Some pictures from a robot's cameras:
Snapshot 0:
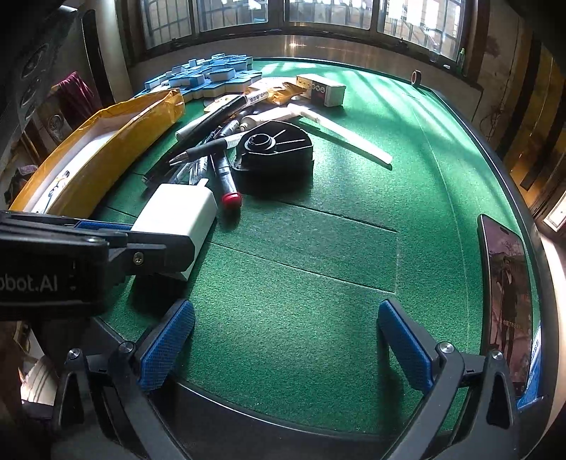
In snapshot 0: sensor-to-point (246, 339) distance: 10.4 cm
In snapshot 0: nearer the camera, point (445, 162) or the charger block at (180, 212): the charger block at (180, 212)
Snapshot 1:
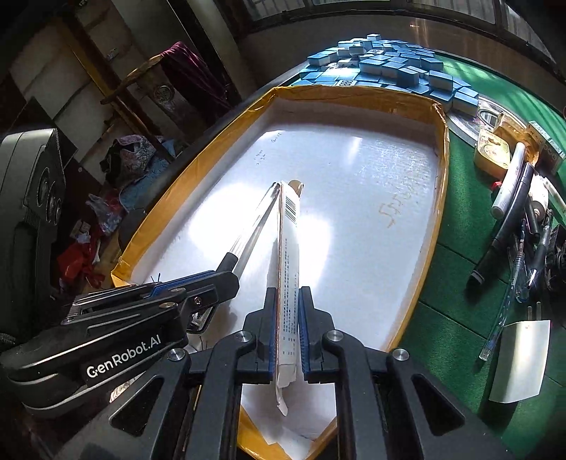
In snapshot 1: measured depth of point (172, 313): 8.3 cm
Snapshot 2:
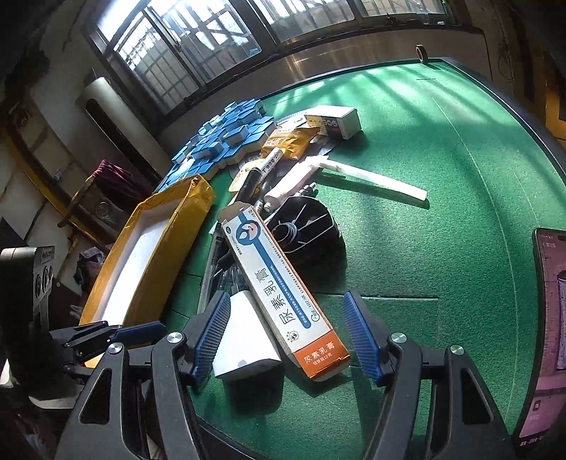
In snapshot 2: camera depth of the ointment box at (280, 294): 13.4 cm
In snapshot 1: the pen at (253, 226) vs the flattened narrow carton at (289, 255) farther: the pen
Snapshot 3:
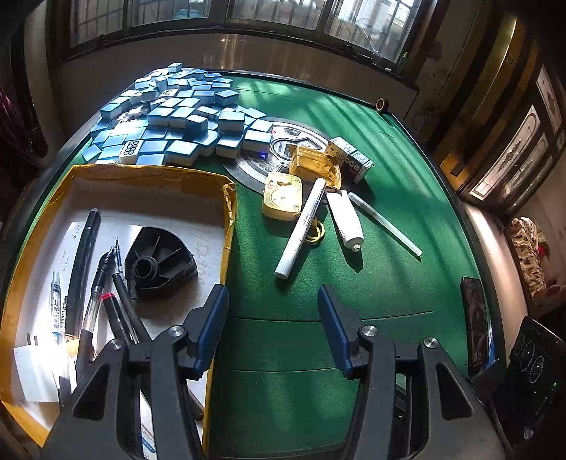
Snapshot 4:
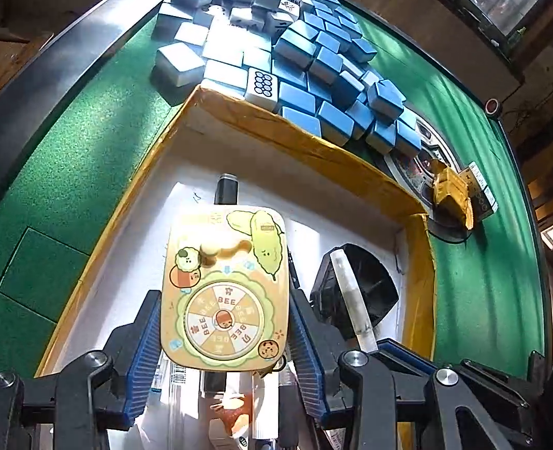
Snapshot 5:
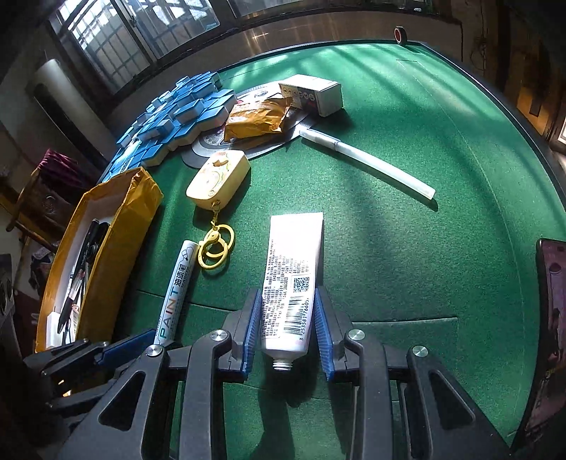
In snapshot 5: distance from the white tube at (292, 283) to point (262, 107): 19.8 cm
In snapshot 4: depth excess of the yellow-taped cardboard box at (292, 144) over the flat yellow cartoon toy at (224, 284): 12.7 cm
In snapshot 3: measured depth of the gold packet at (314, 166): 28.2 cm
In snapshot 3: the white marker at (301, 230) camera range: 22.7 cm
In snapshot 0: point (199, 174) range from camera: 16.5 cm
